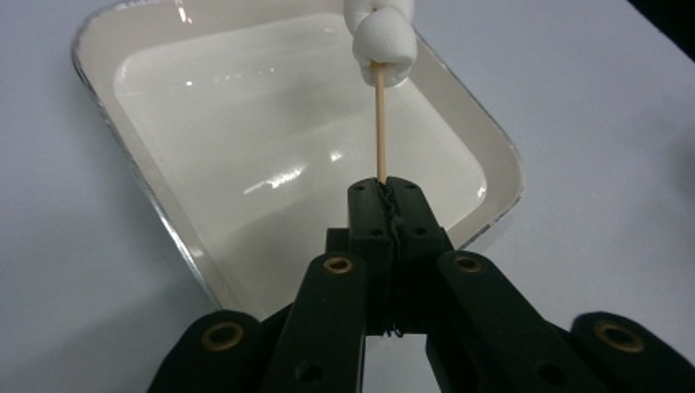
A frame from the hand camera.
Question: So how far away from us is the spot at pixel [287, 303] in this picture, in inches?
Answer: Roughly 4.9in.

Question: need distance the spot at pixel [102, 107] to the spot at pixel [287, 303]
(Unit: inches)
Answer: Roughly 3.5in.

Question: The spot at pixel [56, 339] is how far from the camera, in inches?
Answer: Roughly 4.0in.

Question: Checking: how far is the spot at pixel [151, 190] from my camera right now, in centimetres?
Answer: Roughly 10.9cm.

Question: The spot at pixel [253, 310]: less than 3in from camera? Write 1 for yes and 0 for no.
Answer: 0

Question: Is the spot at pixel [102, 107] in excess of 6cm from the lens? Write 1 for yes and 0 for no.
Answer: 1

